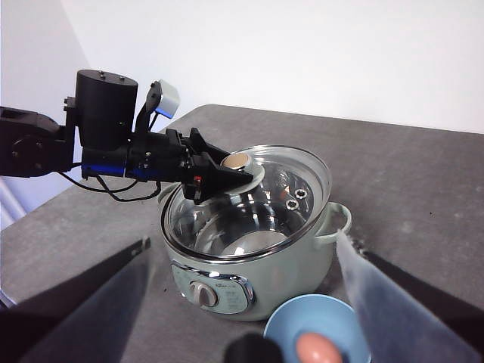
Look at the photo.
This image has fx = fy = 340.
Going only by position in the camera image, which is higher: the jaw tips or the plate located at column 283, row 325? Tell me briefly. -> In the camera image, the jaw tips appear higher than the plate located at column 283, row 325.
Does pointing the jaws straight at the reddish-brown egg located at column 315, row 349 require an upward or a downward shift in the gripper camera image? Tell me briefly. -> That's a move down.
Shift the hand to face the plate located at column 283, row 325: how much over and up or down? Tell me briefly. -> Go 4.4 cm to the right and 24.5 cm down.
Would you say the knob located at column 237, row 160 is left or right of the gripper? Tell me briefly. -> I'm going with left.
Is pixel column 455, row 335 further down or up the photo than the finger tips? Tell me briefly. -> In the photo, pixel column 455, row 335 appears further down.
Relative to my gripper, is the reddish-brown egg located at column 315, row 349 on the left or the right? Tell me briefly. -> Going by the photo, right.
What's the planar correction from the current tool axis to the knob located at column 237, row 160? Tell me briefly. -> Shift 1.4 cm to the left and 6.6 cm down.
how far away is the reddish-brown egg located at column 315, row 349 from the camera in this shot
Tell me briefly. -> Its depth is about 39.0 cm.
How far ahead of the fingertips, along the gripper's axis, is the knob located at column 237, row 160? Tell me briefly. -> 31.5 cm.
